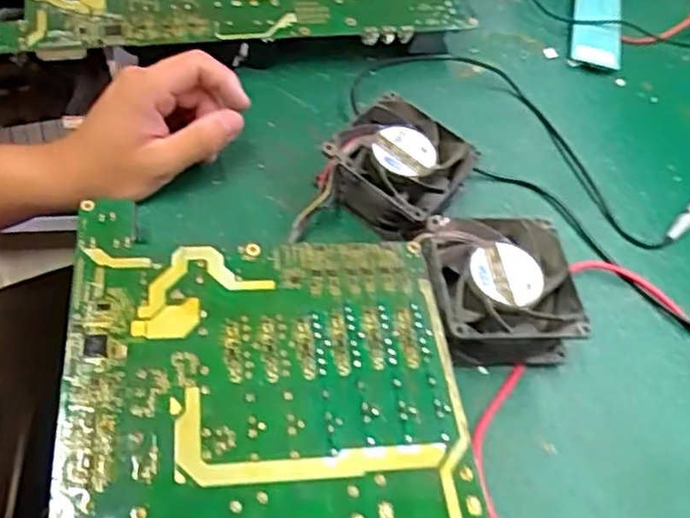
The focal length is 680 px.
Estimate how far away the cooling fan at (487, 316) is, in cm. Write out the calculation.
Edges: (418, 237), (587, 336)
Real size ≈ 11.7 cm
Size in pixels = √((587 - 418)² + (336 - 237)²) = 196 px
Depth = focal length · real size / size in pixels = 680 · 11.7 / 196 = 40.6 cm
